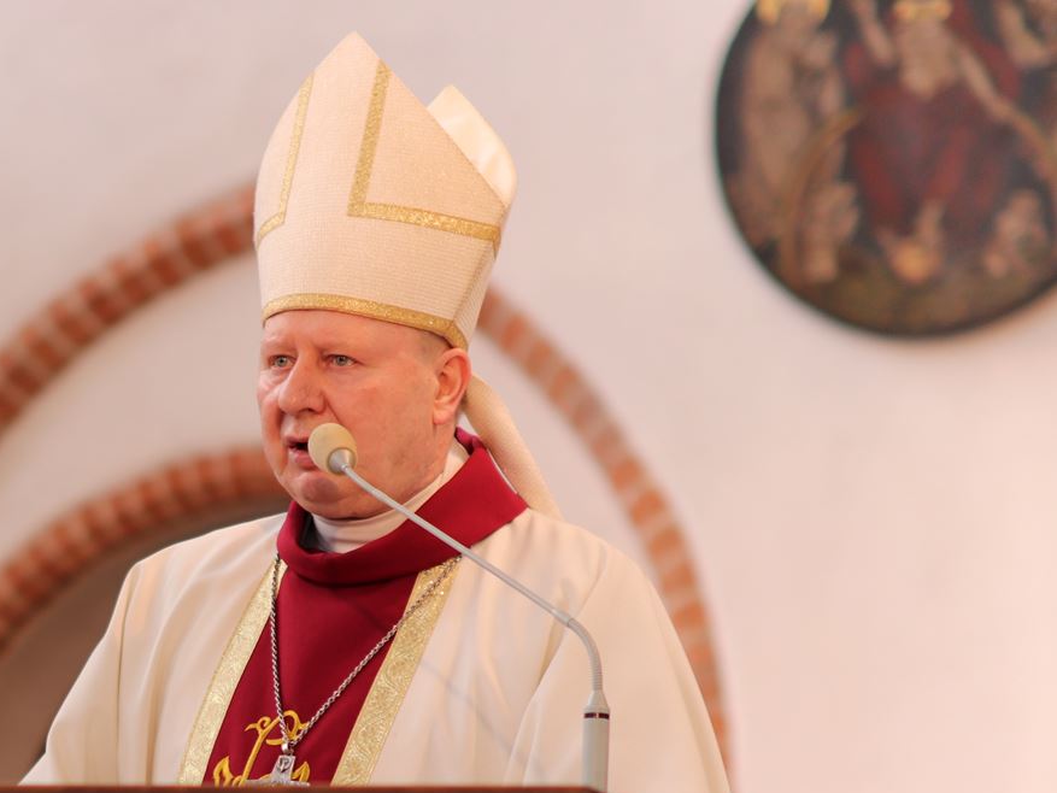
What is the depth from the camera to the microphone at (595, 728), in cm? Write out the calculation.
Edges: (316, 426), (609, 781)
Real span across the view ≈ 37.8 cm
Apparent span = √((609 − 316)² + (781 − 426)²) = 460 px
Focal length ≈ 5110 px
Distance = focal length × real span / apparent span = 5110 × 37.8 / 460 = 419.9 cm
